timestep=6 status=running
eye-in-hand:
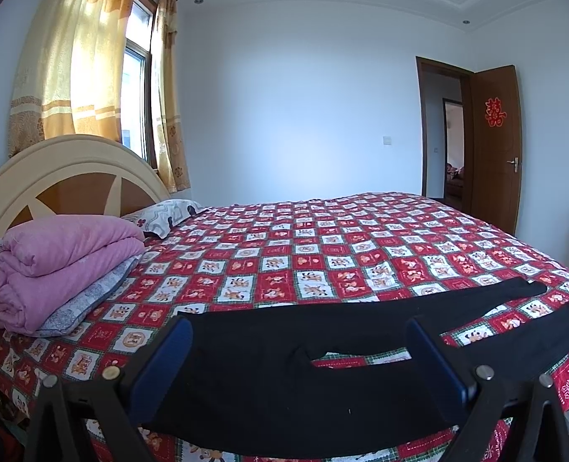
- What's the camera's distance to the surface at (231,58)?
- 6.7 ft
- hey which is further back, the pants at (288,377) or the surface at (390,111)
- the surface at (390,111)
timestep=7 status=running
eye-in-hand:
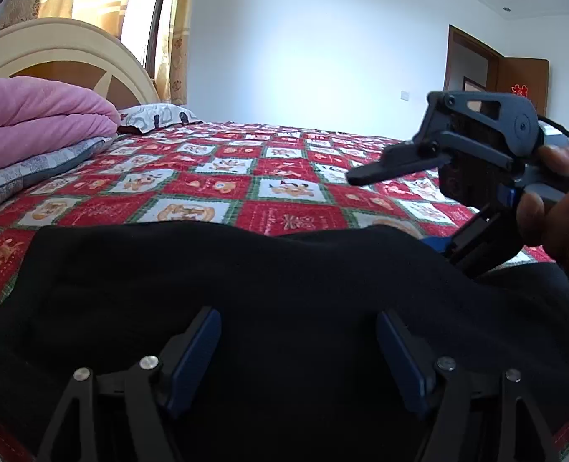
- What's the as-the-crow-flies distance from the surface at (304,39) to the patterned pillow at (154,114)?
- 5.4 ft
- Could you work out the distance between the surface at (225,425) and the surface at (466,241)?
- 0.6 ft
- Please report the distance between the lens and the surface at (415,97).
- 6.7 ft
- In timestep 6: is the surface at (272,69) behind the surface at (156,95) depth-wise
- yep
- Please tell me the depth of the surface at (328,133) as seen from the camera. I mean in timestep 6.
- 7.6 ft
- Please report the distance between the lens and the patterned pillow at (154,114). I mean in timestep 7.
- 2.8 ft
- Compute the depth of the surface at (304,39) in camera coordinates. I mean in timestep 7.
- 5.8 ft
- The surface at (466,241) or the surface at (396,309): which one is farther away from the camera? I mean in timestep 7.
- the surface at (466,241)
